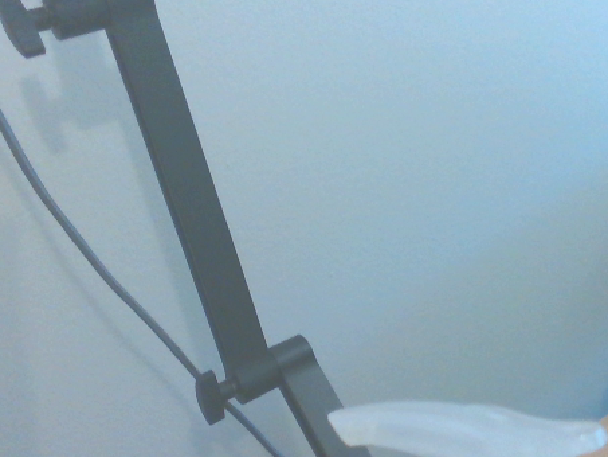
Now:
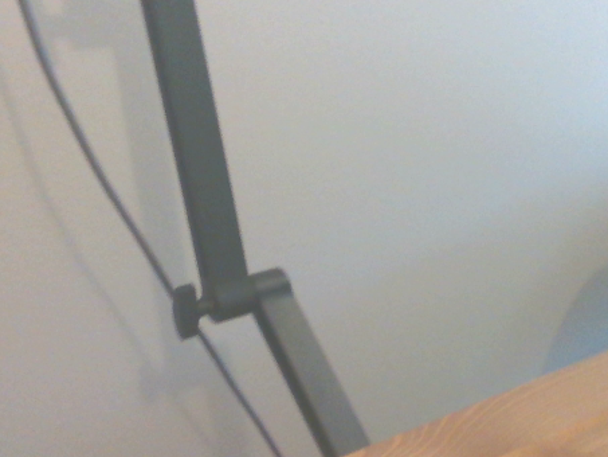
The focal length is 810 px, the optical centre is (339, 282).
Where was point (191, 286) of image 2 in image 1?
[211, 373]
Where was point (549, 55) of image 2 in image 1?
[585, 33]
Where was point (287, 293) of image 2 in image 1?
[311, 362]
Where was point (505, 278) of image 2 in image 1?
[563, 266]
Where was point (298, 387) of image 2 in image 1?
out of view
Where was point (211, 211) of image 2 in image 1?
[220, 299]
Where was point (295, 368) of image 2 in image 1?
[324, 443]
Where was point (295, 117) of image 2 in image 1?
[313, 154]
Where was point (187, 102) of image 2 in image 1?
[180, 198]
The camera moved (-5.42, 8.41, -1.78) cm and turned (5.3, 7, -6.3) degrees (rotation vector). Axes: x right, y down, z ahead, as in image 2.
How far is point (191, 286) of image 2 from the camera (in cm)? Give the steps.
Same point in image 1: (211, 373)
Lens distortion: small
With the camera's turn undone = (211, 373) rotated by (-5.3, -7, 6.3) degrees = (91, 433)
Disparity in y = 433 - 286 = 147 px
Pixels from centre = 433 - 282 = 151 px
Depth = (focal length × move down - pixels from centre × move ahead) / disparity = (810 × 8.41 - 151 × (-1.78)) / 147 = (6812.1 - (-268.78)) / 147 = 7080.88 / 147 = 48.2 cm
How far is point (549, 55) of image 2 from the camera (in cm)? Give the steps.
Same point in image 1: (585, 33)
Lens distortion: small
With the camera's turn undone = (585, 33) rotated by (-5.3, -7, 6.3) degrees = (497, 141)
Disparity in y = 141 - 55 = 86 px
Pixels from centre = 141 - 282 = -141 px
Depth = (focal length × move down - pixels from centre × move ahead) / disparity = (810 × 8.41 - (-141) × (-1.78)) / 86 = (6812.1 - 250.98) / 86 = 6561.12 / 86 = 76.3 cm
